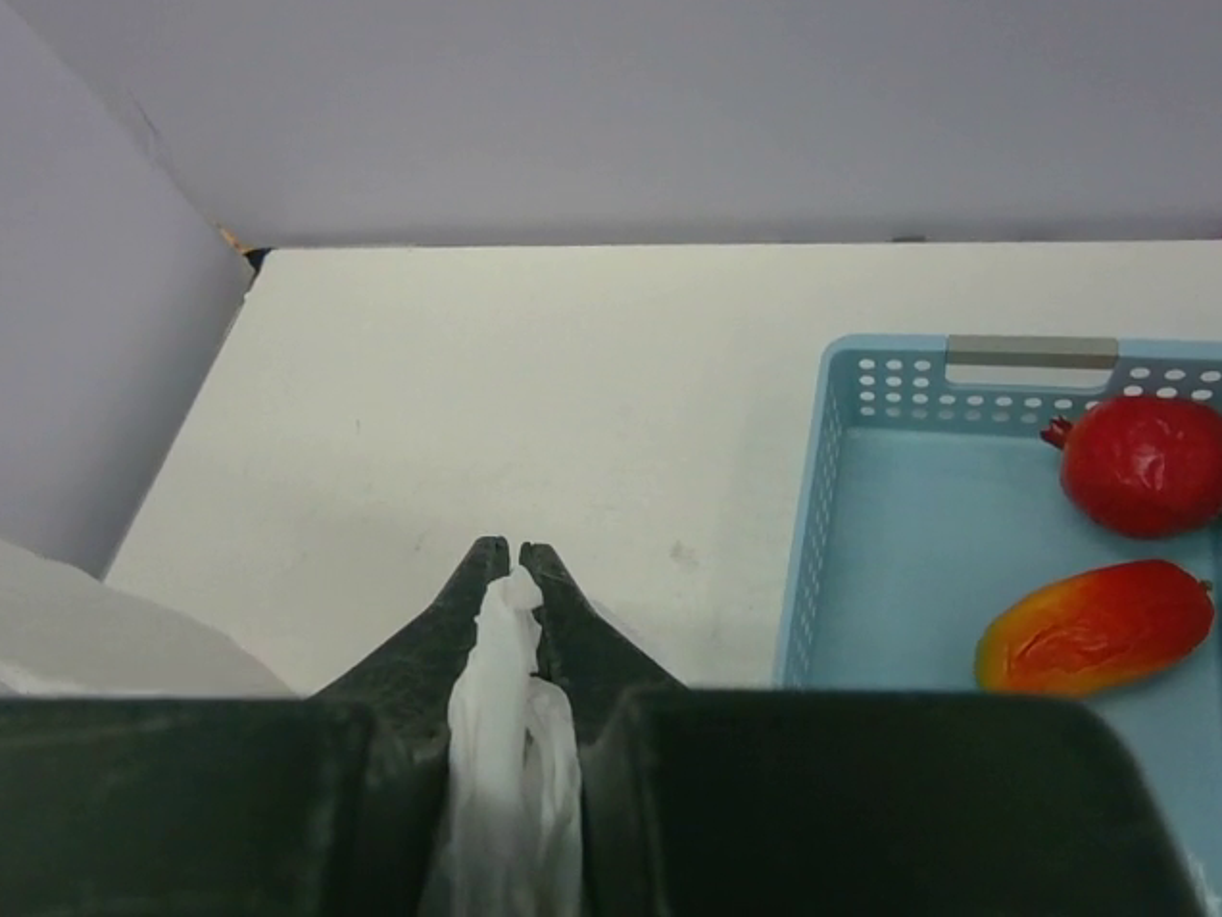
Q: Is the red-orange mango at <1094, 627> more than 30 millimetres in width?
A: yes
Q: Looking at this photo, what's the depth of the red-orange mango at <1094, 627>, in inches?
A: Its depth is about 15.4 inches.
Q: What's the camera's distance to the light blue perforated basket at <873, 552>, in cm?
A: The light blue perforated basket at <873, 552> sits about 49.4 centimetres away.
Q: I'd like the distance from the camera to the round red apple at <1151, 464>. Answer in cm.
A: Maybe 40.3 centimetres.
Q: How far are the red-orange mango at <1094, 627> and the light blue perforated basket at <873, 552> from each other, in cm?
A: ~12.2 centimetres
